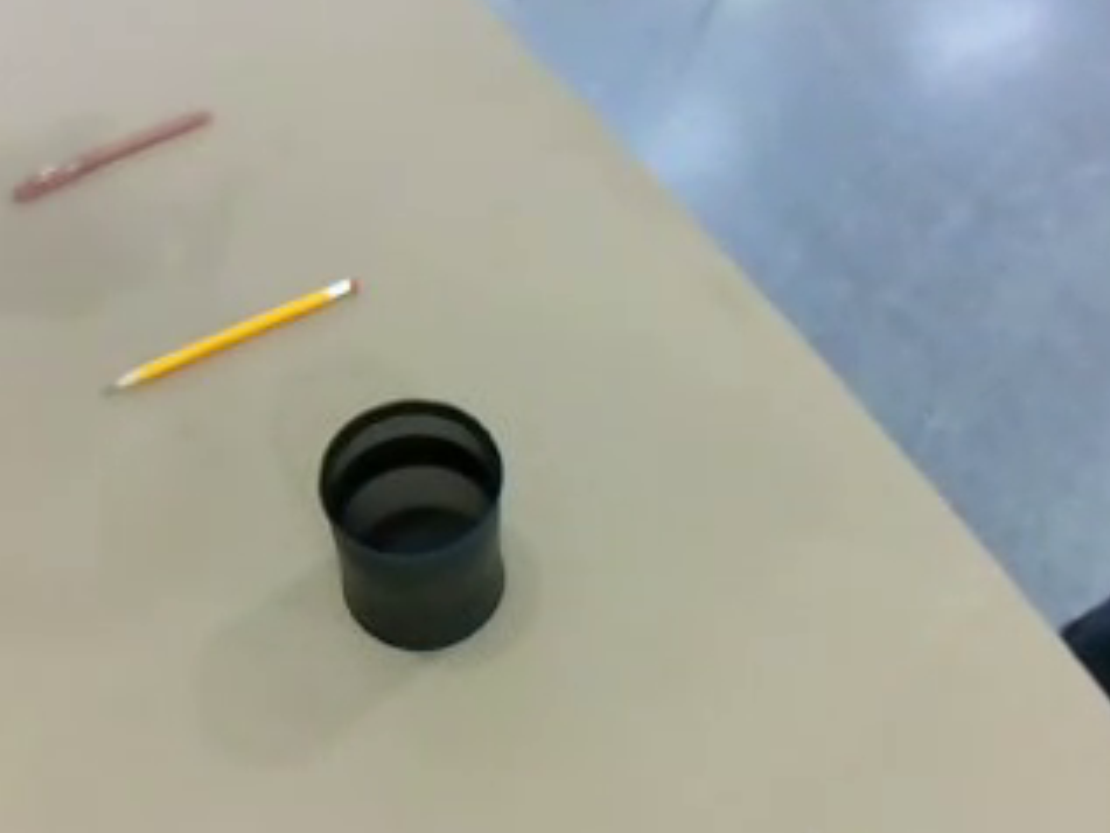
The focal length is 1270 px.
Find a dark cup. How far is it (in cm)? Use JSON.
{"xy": [414, 470], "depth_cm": 61.0}
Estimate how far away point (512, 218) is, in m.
0.758
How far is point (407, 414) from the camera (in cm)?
58.0
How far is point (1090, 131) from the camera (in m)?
2.077
